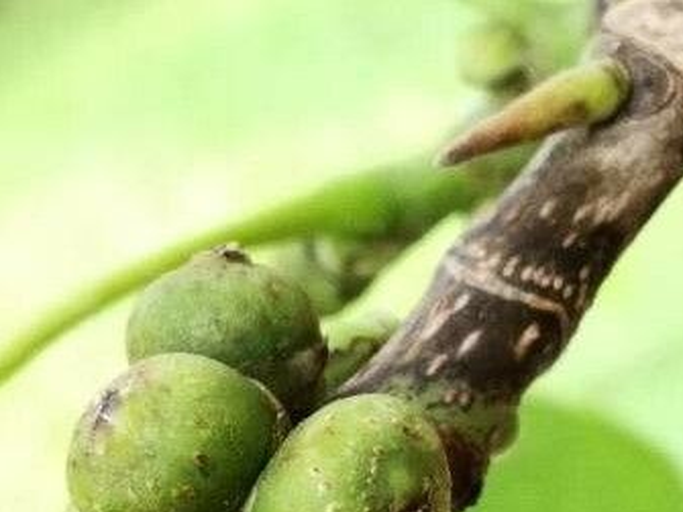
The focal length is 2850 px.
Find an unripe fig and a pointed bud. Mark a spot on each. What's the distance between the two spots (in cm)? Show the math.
Unripe fig: at (172, 451), depth ≈ 13.9 cm
Pointed bud: at (547, 111), depth ≈ 15.9 cm
Difference in the image plane ≈ 2.8 cm
Depth difference = 15.9 - 13.9 = 2.0 cm
Total distance = √(difference in the image plane² + depth difference²) = √(2.8² + 2.0²) = 3.4 cm
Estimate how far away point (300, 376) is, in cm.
15.0
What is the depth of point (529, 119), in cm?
15.8
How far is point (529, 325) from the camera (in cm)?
15.5
